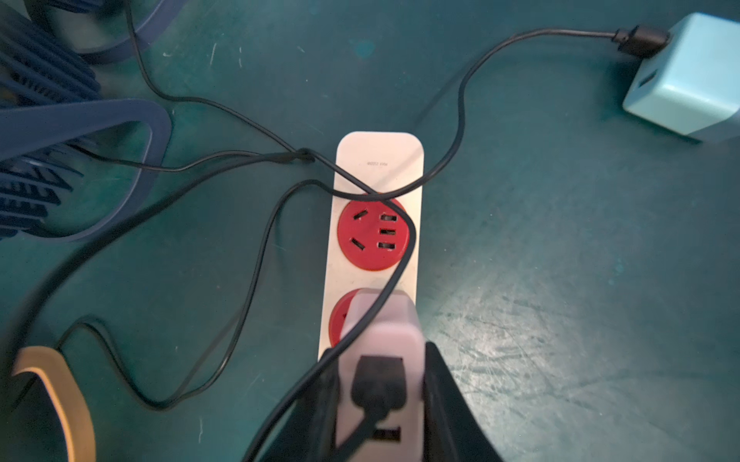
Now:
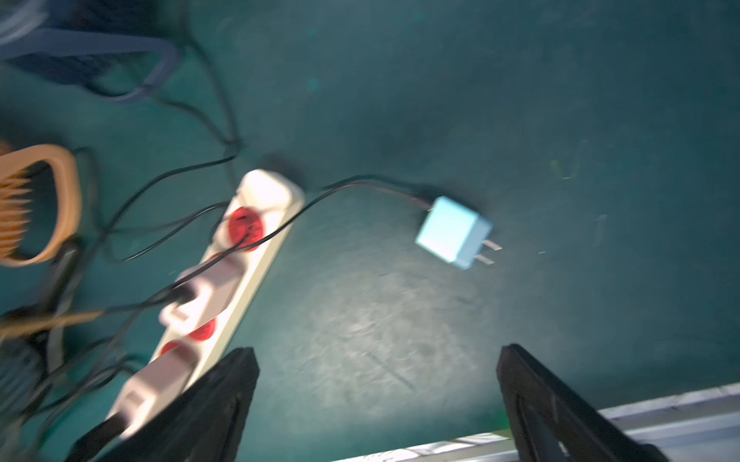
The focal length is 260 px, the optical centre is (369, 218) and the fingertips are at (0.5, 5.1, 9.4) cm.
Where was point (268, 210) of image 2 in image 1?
[398, 172]
